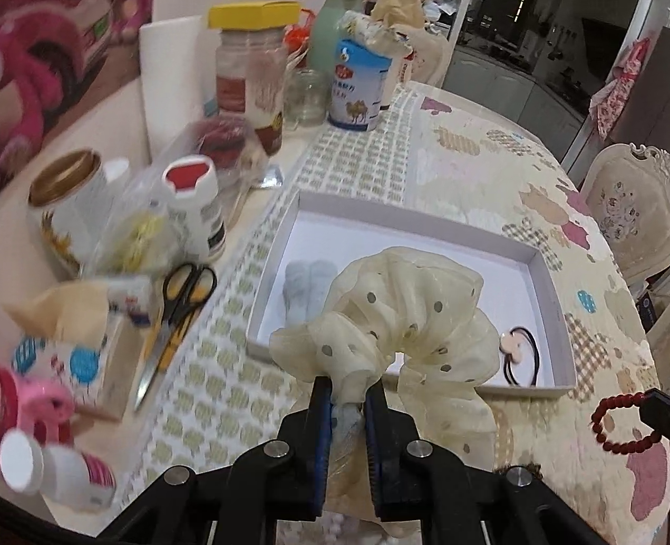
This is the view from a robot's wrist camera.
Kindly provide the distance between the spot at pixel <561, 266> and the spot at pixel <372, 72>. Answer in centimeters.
Approximately 45 cm.
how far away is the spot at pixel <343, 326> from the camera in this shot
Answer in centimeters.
Approximately 12 cm.
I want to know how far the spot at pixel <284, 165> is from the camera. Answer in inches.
Approximately 19 in.
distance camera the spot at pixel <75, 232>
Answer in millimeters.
Approximately 222 mm.
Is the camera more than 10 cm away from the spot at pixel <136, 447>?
Yep.
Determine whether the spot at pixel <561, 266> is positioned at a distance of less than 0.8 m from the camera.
Yep.
